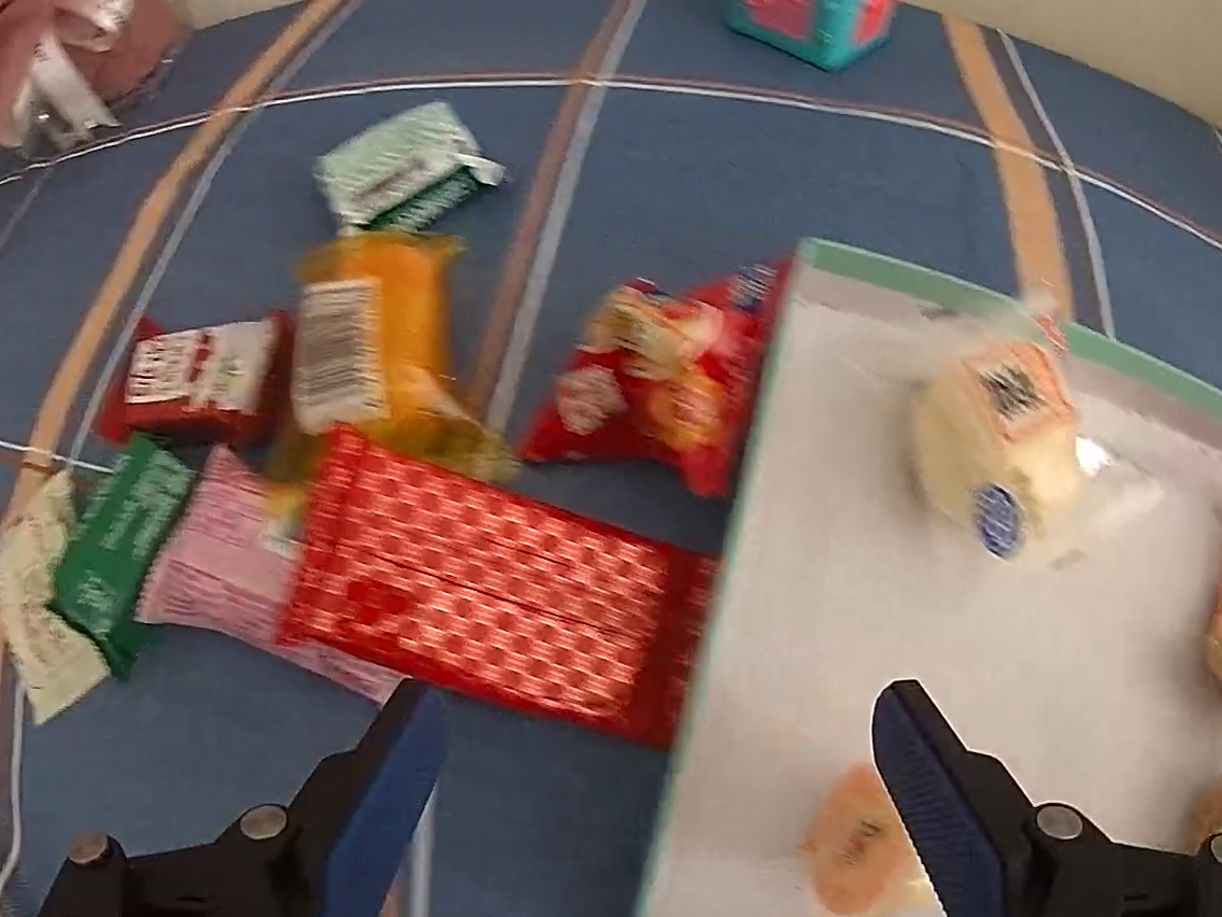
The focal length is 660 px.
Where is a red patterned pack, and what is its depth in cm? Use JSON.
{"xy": [487, 583], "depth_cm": 16.7}
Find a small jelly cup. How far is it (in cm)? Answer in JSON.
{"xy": [858, 842], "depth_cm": 15.0}
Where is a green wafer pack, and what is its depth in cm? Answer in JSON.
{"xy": [401, 169], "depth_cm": 22.0}
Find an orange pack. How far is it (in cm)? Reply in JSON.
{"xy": [380, 347], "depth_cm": 16.9}
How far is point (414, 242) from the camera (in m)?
0.199
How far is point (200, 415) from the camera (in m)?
0.189
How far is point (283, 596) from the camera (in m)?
0.159
